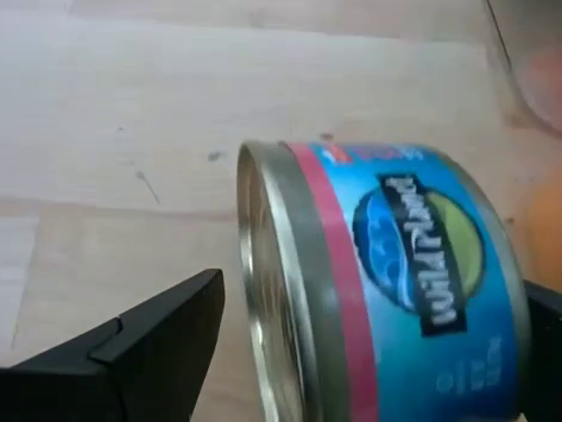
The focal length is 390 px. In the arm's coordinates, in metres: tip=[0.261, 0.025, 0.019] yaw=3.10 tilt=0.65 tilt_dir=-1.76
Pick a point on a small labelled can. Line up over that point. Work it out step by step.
Small labelled can: pixel (385, 291)
Spot straight below the gripper: (344, 279)
Error right in the picture ≈ -0.002 m
Error up in the picture ≈ -0.007 m
Picture right, in the arm's axes = (cos(yaw), sin(yaw)) = (cos(3.10), sin(3.10)) = (-0.999, 0.042)
Picture up, in the arm's axes = (-sin(yaw), cos(yaw)) = (-0.042, -0.999)
Move = error right × picture right + error up × picture up = -0.002 × (-0.999, 0.042) + (-0.007) × (-0.042, -0.999) = (0.002, 0.007) m
New position = tip + move = (0.261, 0.025) + (0.002, 0.007) = (0.263, 0.032) m
Distance to move = √(0.002² + 0.007²) = 0.007 m
Already lined up (within 0.02 m)? 0.007 < 0.02, so yes
